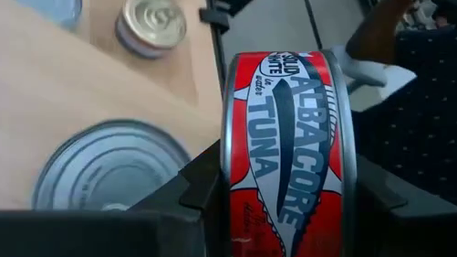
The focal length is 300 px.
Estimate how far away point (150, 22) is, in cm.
37.8
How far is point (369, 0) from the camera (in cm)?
366.8
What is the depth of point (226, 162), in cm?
7.6
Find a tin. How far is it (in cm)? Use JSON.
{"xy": [288, 152], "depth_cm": 7.5}
